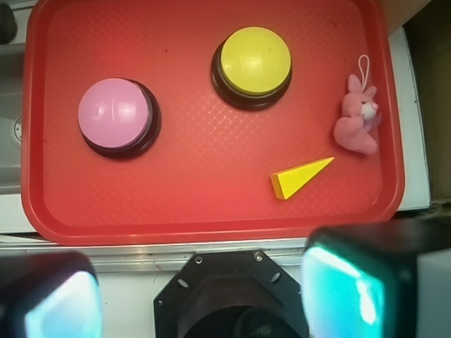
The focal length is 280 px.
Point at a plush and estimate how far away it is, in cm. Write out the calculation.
Position in the image: (359, 117)
Opposite edges: (342, 109), (378, 112)
Size in the image = sqrt((378 - 342)**2 + (112 - 109)**2) = 36 px
Actual size ~ 3.7 cm
Depth = focal length * actual size / size in the image = 280 * 3.7 / 36 = 28.8 cm
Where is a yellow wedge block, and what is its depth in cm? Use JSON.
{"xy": [287, 181], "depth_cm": 27.1}
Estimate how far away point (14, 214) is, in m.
0.291
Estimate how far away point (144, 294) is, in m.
0.287
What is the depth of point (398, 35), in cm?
31.5
